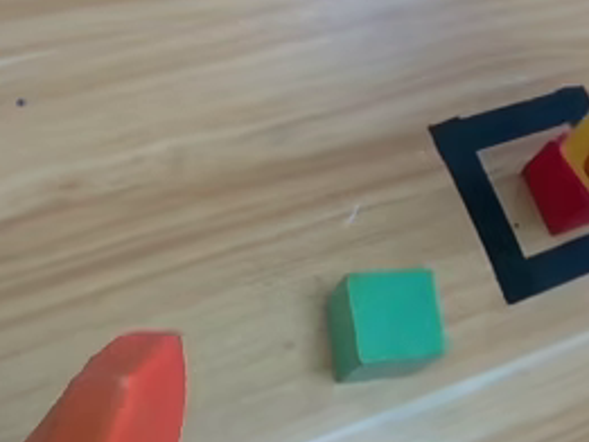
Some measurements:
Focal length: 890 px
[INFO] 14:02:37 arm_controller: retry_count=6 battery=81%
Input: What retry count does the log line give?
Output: The log line gives a retry count of 6.
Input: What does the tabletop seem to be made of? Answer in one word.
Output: Wood
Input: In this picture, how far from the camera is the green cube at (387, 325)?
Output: Its depth is about 38.3cm.
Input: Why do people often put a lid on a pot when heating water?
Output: A lid keeps the heat in, so the water boils sooner.
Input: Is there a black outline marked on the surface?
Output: Yes, on the right.
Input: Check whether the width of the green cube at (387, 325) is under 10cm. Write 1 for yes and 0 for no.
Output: 1
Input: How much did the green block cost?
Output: Can't tell from the photo.
